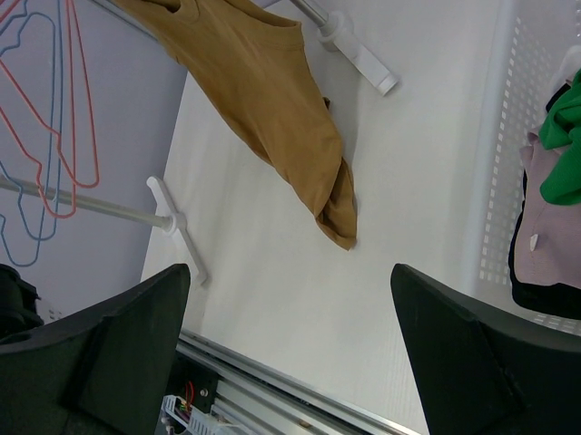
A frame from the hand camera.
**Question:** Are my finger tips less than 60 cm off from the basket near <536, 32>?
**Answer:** yep

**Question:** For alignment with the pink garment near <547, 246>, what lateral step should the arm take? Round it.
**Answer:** Something like 20 cm right.

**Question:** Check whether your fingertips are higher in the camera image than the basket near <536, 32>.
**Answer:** Nope.

